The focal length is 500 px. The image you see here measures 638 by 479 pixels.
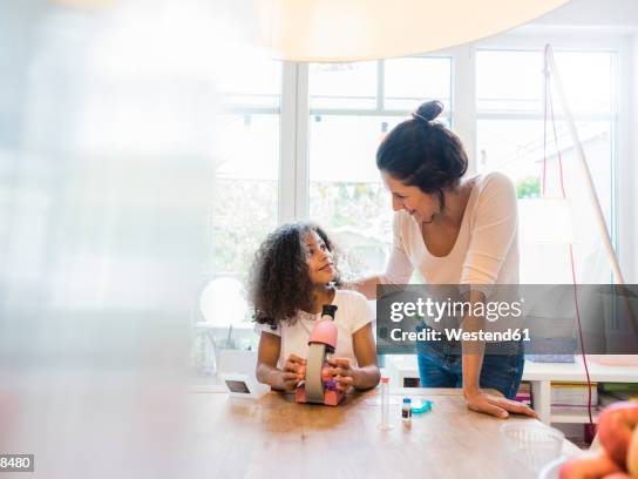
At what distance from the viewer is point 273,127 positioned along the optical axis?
2.98 meters

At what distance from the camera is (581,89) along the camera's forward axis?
10.1 feet

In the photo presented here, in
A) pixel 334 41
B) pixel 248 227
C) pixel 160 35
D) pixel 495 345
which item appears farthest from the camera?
pixel 248 227

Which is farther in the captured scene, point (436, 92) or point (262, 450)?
point (436, 92)

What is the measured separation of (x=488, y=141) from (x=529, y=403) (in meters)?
1.51

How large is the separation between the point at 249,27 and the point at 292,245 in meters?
1.41

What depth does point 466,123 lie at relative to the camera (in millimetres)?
3005

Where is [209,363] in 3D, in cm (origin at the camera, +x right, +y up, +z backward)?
(-5, -6, -22)

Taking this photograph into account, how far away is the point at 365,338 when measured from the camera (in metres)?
1.61

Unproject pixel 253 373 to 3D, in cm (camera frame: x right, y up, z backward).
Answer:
(-19, -39, -144)

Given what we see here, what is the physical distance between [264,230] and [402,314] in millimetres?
944

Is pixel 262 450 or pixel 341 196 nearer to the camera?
pixel 262 450

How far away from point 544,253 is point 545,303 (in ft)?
0.97

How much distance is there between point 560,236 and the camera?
2460mm

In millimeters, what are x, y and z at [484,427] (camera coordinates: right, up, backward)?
(312, -354, -951)

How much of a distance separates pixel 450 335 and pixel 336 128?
6.11 ft

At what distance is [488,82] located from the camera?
3.06 m

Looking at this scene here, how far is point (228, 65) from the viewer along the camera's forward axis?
0.25m

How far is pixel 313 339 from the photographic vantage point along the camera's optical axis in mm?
1138

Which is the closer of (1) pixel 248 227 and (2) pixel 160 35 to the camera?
(2) pixel 160 35

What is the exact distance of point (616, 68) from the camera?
3.06 meters

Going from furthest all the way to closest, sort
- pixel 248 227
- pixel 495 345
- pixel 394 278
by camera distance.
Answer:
pixel 248 227
pixel 394 278
pixel 495 345

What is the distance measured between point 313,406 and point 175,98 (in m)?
1.00
